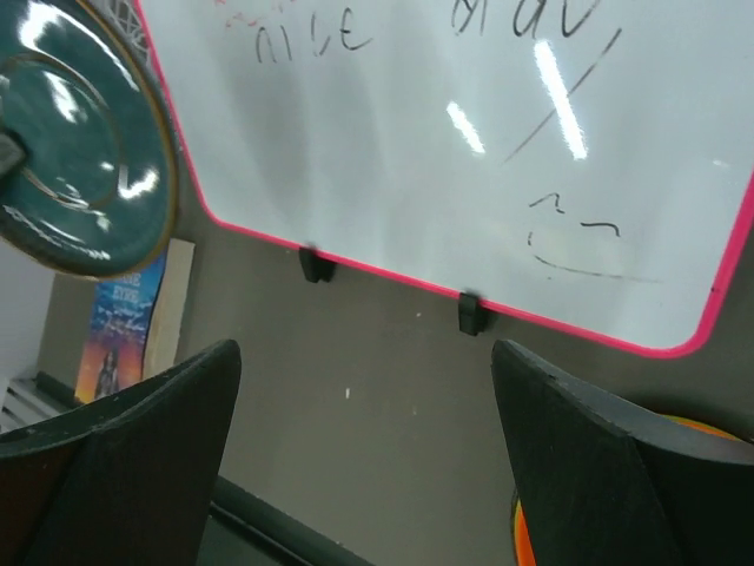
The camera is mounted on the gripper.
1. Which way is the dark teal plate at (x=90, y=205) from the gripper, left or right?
left
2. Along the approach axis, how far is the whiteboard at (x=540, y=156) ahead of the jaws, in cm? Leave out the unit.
11.6
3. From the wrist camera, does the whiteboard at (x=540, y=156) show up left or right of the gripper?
right
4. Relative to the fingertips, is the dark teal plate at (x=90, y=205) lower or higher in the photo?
higher
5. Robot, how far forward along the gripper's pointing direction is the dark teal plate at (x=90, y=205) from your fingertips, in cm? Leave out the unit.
9.9
